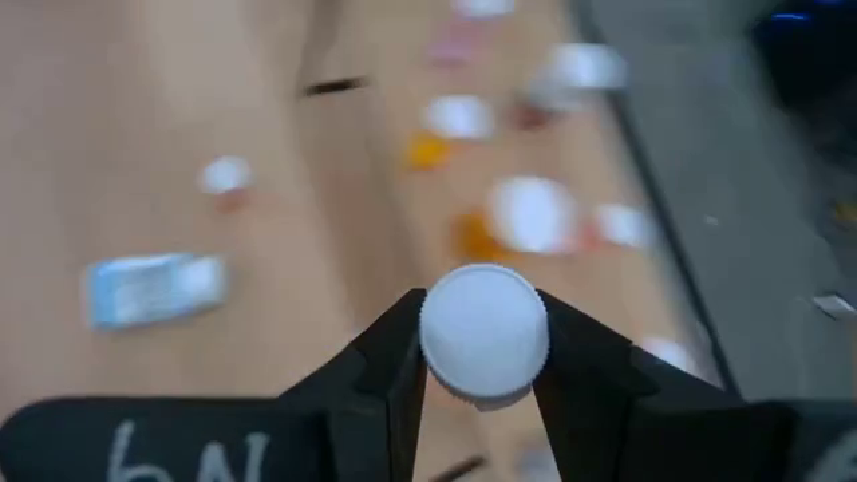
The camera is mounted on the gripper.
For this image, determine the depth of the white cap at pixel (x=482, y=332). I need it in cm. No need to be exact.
9 cm
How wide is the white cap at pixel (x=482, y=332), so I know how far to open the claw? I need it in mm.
25 mm
